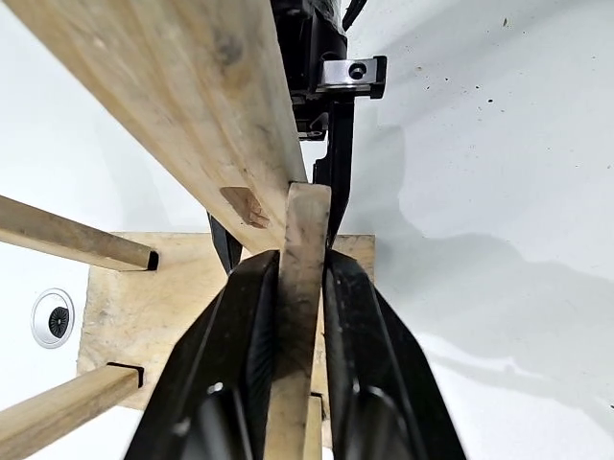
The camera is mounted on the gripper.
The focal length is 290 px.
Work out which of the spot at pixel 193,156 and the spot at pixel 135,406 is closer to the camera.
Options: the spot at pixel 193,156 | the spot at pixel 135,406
the spot at pixel 193,156
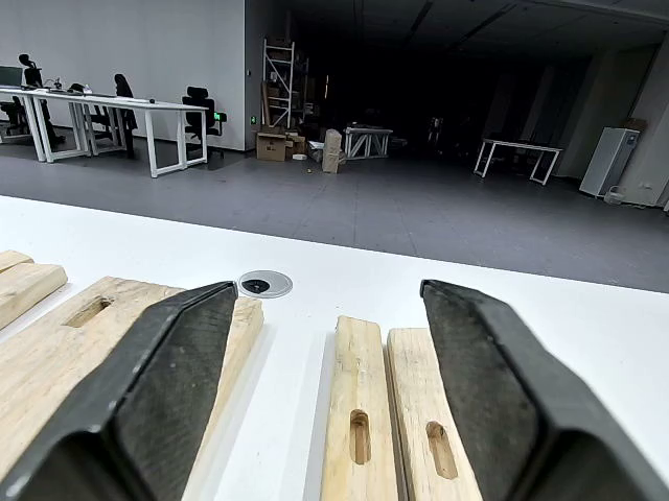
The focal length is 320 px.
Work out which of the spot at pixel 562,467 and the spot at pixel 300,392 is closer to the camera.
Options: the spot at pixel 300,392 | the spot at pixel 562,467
the spot at pixel 562,467
